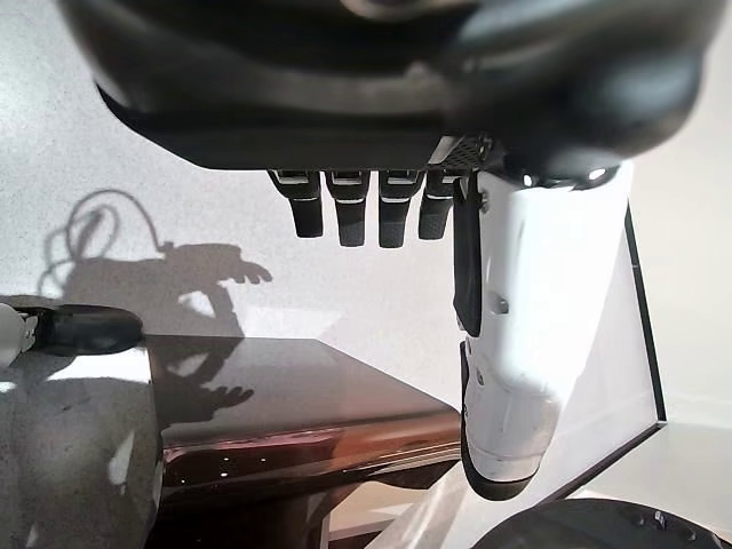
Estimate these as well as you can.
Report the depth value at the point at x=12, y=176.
472 millimeters
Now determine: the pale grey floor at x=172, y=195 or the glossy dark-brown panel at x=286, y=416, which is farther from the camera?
the pale grey floor
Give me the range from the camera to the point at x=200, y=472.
217 millimeters
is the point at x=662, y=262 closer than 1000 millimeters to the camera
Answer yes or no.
no
